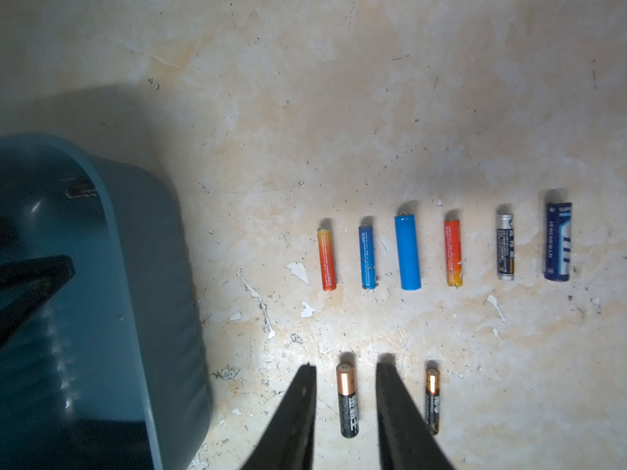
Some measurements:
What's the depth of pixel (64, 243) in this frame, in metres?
0.237 m.
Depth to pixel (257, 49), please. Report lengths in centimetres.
19.6 cm.
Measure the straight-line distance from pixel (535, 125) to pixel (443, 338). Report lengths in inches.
5.9 in.
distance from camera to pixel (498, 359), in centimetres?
18.1 cm.
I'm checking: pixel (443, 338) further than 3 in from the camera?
Yep.
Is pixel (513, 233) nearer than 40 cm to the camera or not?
Yep.
